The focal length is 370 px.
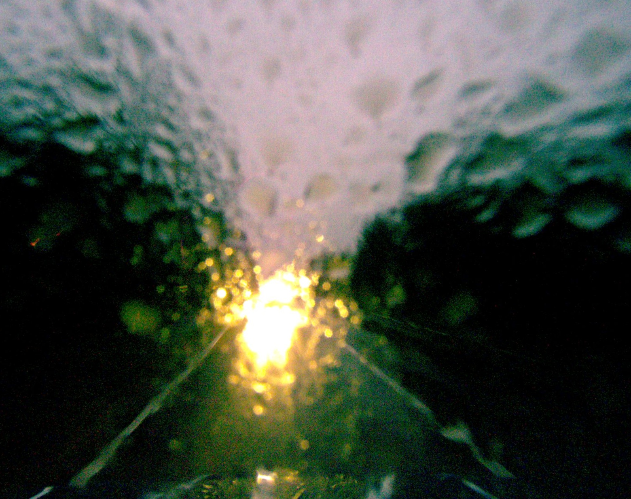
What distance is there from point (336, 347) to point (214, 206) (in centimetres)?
1786

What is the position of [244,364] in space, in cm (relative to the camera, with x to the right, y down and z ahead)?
(-148, 239, 733)

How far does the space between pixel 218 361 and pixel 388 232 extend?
38.4 m

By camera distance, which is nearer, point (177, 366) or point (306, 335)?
point (177, 366)

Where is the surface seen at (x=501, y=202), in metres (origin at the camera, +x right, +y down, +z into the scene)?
(10.47, -2.55, 23.04)

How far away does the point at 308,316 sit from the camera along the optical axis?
57.9 ft

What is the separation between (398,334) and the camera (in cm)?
1176

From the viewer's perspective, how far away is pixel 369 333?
11835 mm

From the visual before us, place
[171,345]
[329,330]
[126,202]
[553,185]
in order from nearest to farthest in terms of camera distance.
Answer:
[171,345]
[329,330]
[126,202]
[553,185]

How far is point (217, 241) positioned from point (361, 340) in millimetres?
45470

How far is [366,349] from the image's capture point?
887cm

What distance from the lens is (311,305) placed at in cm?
2541

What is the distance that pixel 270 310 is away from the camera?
23.4 m

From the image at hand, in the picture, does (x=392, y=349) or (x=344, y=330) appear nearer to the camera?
(x=392, y=349)

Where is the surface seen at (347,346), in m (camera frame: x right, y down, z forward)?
(0.77, 2.44, 9.25)

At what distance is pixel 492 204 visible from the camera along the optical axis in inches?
870

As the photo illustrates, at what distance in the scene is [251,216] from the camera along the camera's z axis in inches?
958

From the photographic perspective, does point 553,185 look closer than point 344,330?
No

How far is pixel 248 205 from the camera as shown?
81.8 ft

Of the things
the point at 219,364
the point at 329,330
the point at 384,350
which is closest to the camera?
the point at 219,364

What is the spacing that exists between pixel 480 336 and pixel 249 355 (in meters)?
6.74

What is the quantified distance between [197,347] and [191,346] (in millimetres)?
363

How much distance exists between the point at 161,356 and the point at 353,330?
6.26 m
